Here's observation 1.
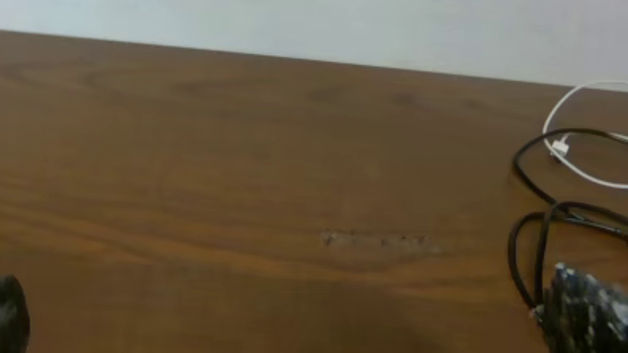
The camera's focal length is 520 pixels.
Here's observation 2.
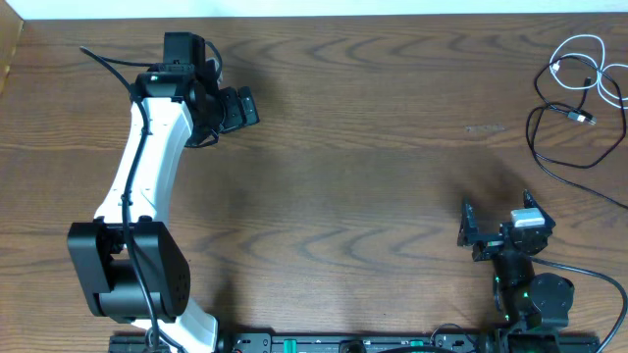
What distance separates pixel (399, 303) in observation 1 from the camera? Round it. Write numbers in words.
thirteen inches
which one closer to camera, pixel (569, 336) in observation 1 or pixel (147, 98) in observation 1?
pixel (569, 336) in observation 1
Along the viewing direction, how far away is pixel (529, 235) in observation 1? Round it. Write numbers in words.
fifteen inches
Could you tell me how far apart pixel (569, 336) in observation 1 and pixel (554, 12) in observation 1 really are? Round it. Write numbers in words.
twenty-two inches
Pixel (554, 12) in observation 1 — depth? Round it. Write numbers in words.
twenty-three inches
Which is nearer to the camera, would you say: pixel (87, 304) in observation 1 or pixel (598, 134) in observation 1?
pixel (87, 304) in observation 1
